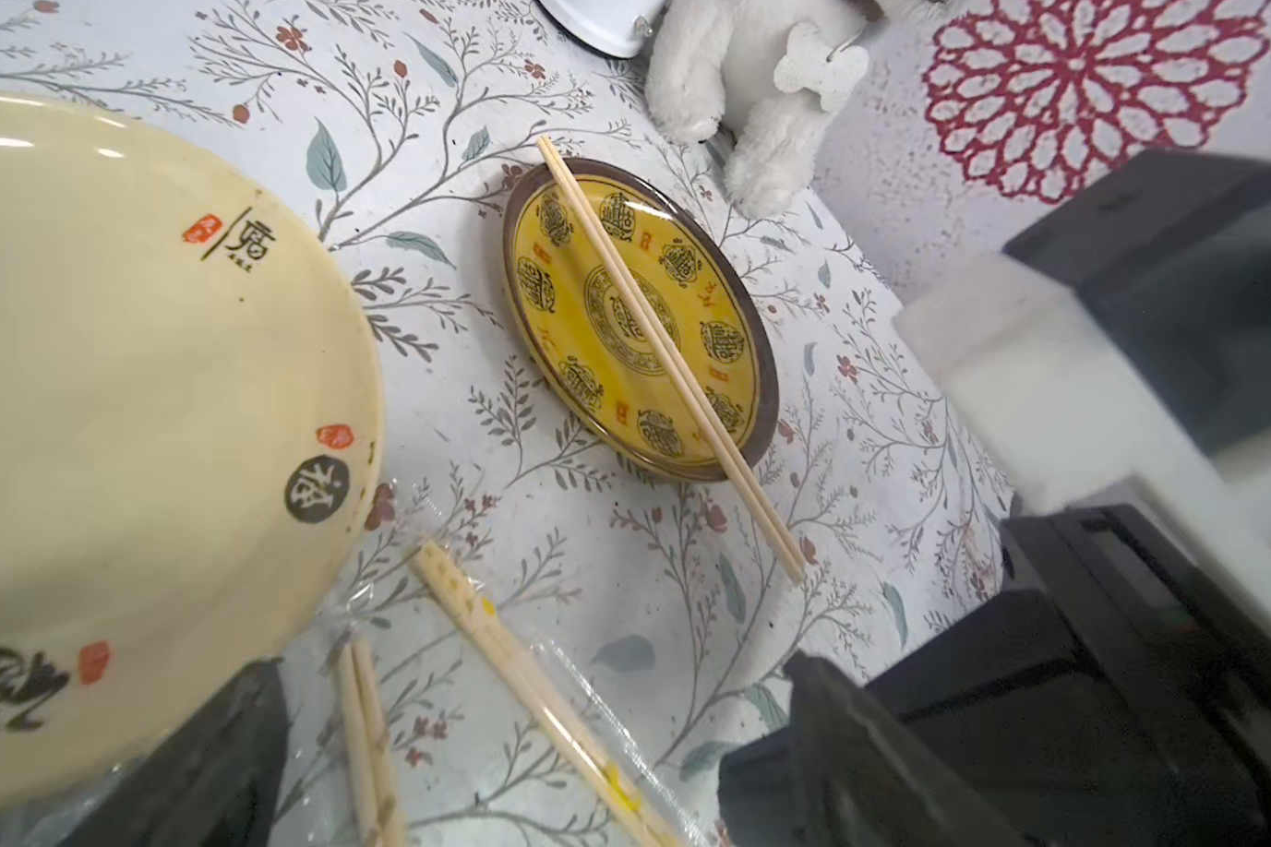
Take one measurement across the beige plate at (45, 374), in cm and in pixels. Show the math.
True size ≈ 14.6 cm
Edges: (46, 101), (46, 790)
Size in pixels = 790 - 101 = 689 px
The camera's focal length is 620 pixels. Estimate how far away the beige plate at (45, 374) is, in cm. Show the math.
Depth = focal length · true size / size in pixels = 620 · 14.6 / 689 = 13.1 cm
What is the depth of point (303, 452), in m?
0.17
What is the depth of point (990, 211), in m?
0.47
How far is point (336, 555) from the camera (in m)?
0.15
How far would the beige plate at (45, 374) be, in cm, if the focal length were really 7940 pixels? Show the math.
Depth = focal length · true size / size in pixels = 7940 · 14.6 / 689 = 168.2 cm
